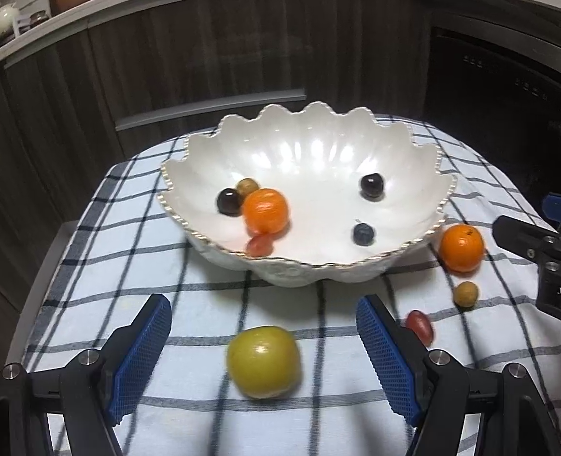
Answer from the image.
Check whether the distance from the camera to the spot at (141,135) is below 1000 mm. Yes
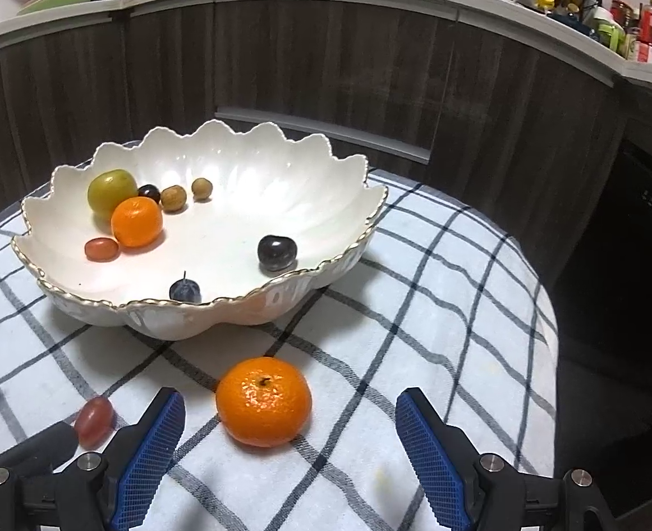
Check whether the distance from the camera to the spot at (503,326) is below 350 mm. Yes
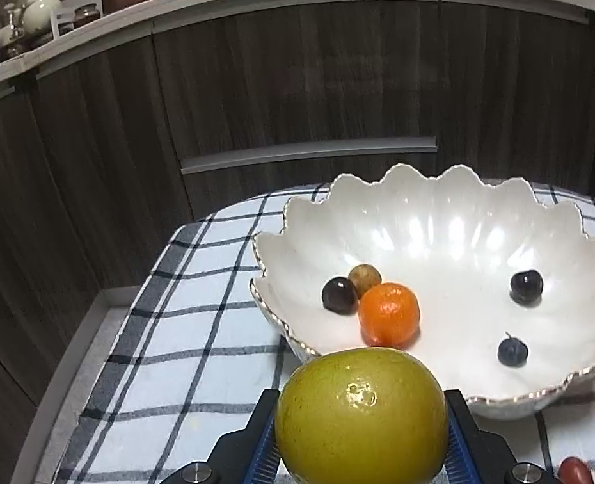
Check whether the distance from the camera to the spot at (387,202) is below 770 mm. Yes
